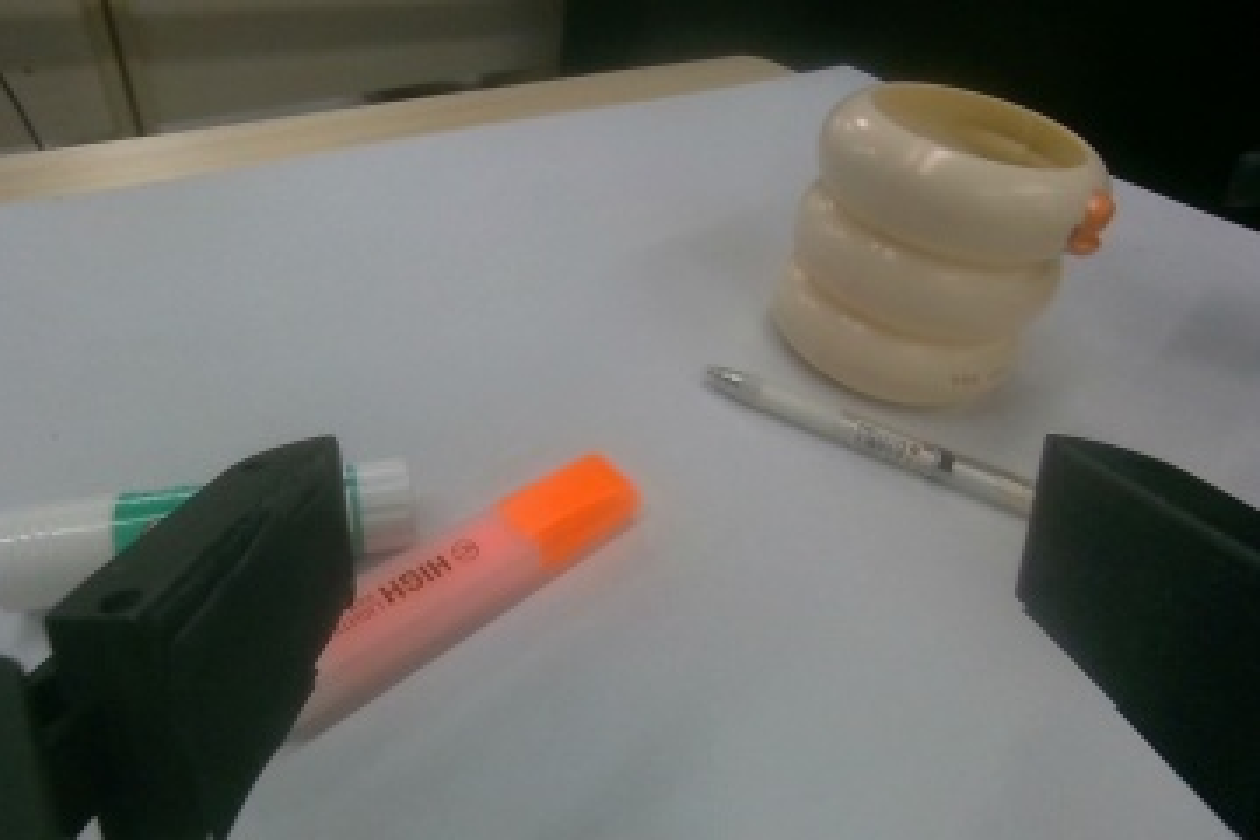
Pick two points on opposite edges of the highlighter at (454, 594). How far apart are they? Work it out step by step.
True span ≈ 2.6 cm
Edges: (422, 546), (476, 627)
Span in pixels = √((476 − 422)² + (627 − 546)²) = 97 px
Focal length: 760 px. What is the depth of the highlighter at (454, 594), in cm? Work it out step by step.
Depth = focal length × true span ÷ span in pixels = 760 × 2.6 ÷ 97 = 20.4 cm
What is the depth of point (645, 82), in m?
0.61
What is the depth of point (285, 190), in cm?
35.9
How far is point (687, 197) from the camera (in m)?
0.42
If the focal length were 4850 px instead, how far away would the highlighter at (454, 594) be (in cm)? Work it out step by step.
Depth = focal length × true span ÷ span in pixels = 4850 × 2.6 ÷ 97 = 130.0 cm
